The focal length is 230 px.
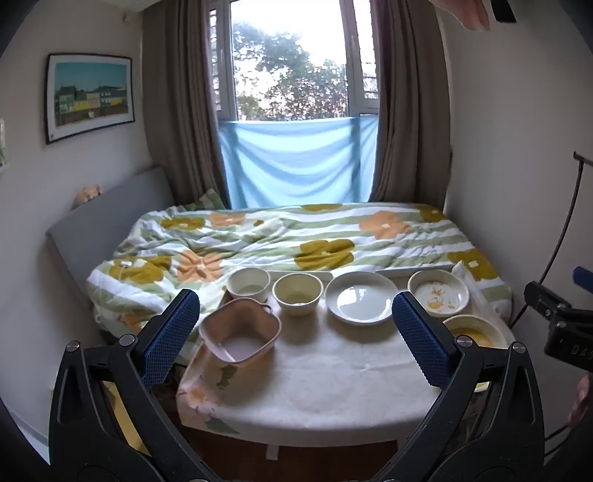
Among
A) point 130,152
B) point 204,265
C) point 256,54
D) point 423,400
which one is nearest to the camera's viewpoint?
point 423,400

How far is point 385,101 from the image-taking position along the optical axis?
4.248ft

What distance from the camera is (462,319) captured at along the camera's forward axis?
1.366 feet

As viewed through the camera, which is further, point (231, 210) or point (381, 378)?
point (231, 210)

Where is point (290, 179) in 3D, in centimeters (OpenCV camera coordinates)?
(-4.1, -45.6, 165.3)

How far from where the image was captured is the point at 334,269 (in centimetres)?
96.4

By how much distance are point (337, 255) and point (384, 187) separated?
0.806m

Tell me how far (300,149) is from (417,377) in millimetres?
1571

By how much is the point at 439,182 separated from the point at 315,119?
1058mm

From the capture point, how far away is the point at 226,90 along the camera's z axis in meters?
1.468

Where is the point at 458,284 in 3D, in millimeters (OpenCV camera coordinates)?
(454, 129, 517)

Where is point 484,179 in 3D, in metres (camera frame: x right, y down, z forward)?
(1.086, -0.333, 0.948)

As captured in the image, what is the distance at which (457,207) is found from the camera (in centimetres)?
128.7

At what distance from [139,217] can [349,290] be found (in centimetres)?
123.8

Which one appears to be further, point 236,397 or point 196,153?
point 196,153

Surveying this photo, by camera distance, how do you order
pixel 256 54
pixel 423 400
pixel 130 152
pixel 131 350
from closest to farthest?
1. pixel 131 350
2. pixel 423 400
3. pixel 130 152
4. pixel 256 54

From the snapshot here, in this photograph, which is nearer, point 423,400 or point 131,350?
point 131,350

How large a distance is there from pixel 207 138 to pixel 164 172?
0.438 metres

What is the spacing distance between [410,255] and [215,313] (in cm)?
90.7

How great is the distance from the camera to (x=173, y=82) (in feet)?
4.138

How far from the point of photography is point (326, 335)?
1.543 ft

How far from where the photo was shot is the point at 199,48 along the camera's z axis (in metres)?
1.160

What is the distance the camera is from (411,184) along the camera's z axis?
1.503m
